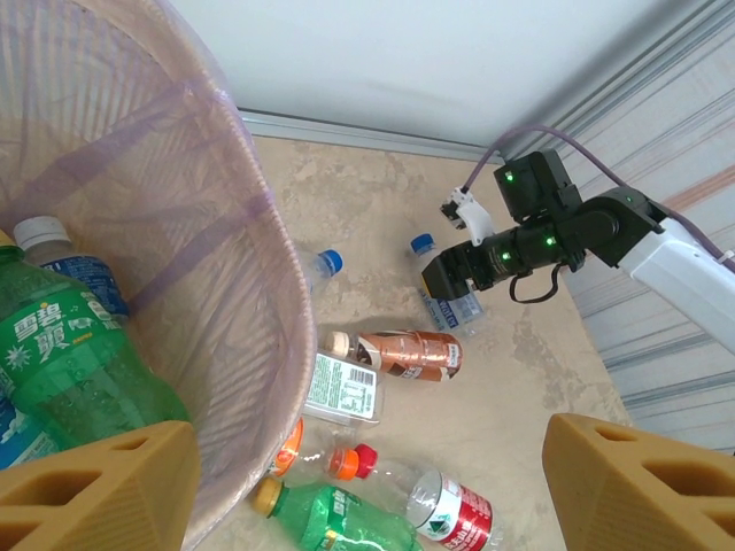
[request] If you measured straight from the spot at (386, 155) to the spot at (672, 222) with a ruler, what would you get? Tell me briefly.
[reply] About 43.8 cm apart.
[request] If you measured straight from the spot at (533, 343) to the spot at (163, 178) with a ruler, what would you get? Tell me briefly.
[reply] About 65.7 cm apart.
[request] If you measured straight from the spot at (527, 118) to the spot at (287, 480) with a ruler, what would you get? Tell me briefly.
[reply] About 88.5 cm apart.
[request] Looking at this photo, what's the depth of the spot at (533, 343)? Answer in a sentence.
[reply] The camera is 73.9 cm from the spot at (533, 343).
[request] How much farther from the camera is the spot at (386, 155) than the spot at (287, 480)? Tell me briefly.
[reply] 34.0 cm more distance.
